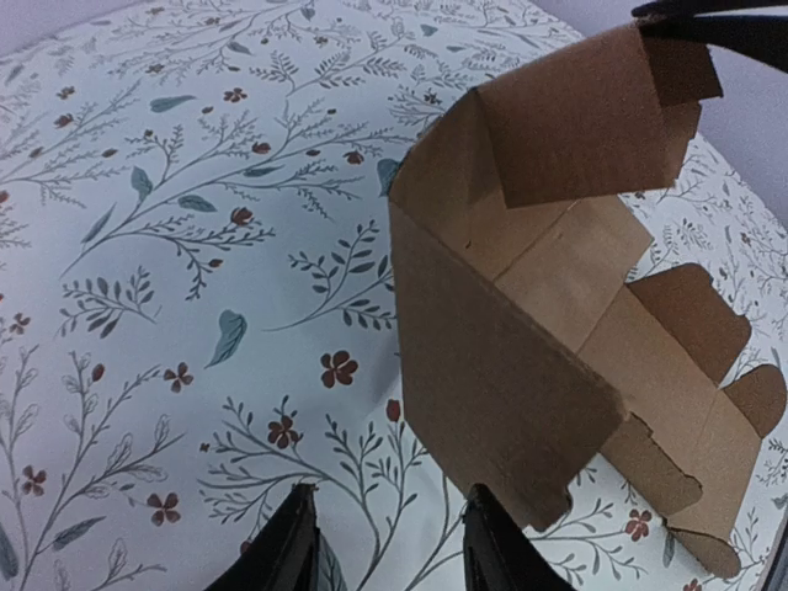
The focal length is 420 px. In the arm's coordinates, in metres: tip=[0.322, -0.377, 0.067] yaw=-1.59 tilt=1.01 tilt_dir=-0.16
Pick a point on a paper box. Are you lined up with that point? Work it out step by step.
Paper box: pixel (570, 142)
Where the gripper would land, going straight down: (354, 512)
Gap right in the image ≈ 0.038 m
Gap up in the image ≈ 0.084 m
Image right, in the arm's axes = (cos(yaw), sin(yaw)) = (cos(-1.59), sin(-1.59)) = (-0.019, -1.000)
Image up, in the arm's axes = (-sin(yaw), cos(yaw)) = (1.000, -0.019)
Move = gap right · image right + gap up · image up = 0.038 · (-0.019, -1.000) + 0.084 · (1.000, -0.019) = (0.083, -0.040) m
Goal = tip + move = (0.322, -0.377) + (0.083, -0.040) = (0.405, -0.417) m
Length of the move = √(0.083² + (-0.040)²) = 0.092 m
Lined up (within 0.02 m)? 0.092 ≥ 0.02, so no
